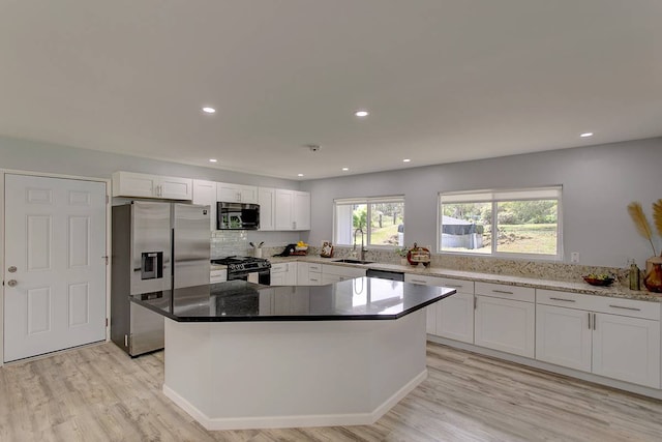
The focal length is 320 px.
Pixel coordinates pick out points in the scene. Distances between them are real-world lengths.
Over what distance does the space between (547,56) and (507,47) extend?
0.90 feet

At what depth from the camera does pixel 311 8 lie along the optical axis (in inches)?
53.6

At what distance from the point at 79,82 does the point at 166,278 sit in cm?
242

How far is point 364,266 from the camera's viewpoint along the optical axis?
473 cm

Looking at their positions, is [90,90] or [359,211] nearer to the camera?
[90,90]

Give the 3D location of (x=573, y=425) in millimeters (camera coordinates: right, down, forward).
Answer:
(1815, 1533, 2422)

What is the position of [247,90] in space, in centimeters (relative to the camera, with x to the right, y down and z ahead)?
(-56, -88, 219)

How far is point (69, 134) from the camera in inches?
127

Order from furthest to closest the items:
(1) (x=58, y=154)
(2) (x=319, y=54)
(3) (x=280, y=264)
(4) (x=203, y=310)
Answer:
1. (3) (x=280, y=264)
2. (1) (x=58, y=154)
3. (4) (x=203, y=310)
4. (2) (x=319, y=54)

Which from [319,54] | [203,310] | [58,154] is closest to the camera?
[319,54]

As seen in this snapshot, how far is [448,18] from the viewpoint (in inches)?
55.7

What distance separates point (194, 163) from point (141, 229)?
1410mm

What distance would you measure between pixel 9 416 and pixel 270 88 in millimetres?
3173

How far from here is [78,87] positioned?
7.02ft

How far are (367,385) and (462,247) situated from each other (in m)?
2.81

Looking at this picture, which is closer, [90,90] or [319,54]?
[319,54]

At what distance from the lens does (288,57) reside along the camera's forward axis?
1.76 meters

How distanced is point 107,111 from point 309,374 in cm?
256

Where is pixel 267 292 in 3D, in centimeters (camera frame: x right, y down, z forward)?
(-53, 60, 270)

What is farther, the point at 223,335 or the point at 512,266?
the point at 512,266

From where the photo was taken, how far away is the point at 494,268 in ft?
13.6

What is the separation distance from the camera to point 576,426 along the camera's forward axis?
2.41 meters

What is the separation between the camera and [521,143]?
11.5 ft
